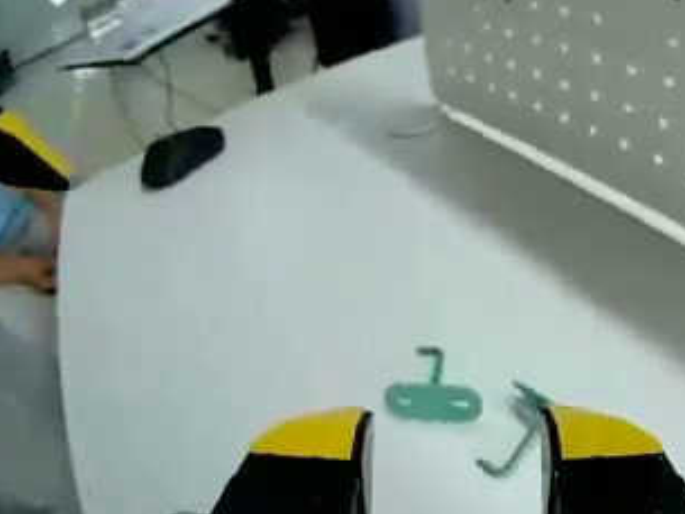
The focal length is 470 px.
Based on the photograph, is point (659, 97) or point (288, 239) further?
point (288, 239)

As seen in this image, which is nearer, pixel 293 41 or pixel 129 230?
pixel 129 230

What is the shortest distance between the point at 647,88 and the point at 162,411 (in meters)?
0.33

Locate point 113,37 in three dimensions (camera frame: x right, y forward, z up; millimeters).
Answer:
(-411, 681, 344)

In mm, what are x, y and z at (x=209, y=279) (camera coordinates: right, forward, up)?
(-94, 329, -17)

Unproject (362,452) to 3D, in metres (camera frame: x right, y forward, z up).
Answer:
(0.002, 0.092, -0.040)

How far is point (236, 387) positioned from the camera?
0.838 ft

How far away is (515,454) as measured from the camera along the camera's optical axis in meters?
0.19

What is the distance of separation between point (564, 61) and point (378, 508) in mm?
275

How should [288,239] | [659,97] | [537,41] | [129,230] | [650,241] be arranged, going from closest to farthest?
[659,97] → [650,241] → [537,41] → [288,239] → [129,230]

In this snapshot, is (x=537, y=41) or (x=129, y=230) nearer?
(x=537, y=41)

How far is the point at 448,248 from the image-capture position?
29.5 cm

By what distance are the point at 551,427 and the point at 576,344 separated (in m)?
0.14

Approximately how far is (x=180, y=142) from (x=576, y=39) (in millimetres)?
376

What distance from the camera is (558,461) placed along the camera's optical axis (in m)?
0.08

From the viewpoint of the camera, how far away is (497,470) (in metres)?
0.18

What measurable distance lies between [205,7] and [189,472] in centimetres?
61.1

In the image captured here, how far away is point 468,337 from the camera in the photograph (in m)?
0.24

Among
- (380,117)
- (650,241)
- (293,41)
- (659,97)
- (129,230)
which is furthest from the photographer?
(293,41)

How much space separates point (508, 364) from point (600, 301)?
64 mm

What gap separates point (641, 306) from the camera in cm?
21.9

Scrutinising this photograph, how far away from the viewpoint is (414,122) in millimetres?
425

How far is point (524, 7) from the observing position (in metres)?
0.26
